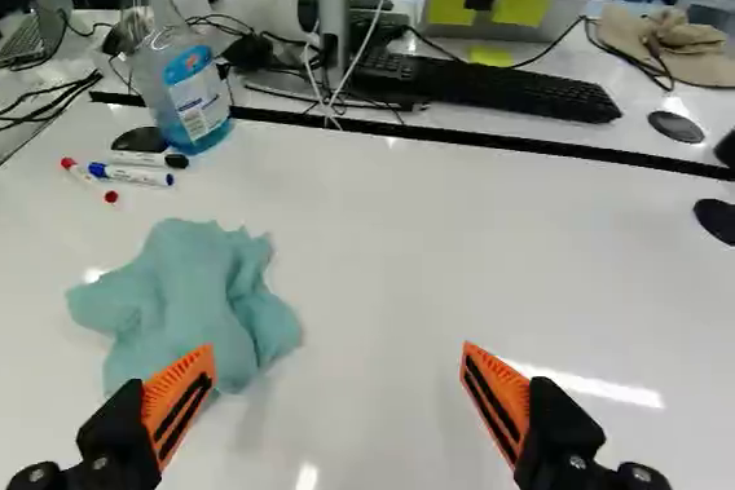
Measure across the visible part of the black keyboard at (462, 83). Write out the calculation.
True size ≈ 41.8 cm
Opposite edges: (354, 69), (615, 104)
Size in pixels = √((615 - 354)² + (104 - 69)²) = 263 px
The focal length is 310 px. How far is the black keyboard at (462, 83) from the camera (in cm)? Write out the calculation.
Depth = focal length · true size / size in pixels = 310 · 41.8 / 263 = 49.3 cm
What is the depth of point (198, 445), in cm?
23.3
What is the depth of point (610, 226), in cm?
37.2
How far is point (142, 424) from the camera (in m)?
0.115
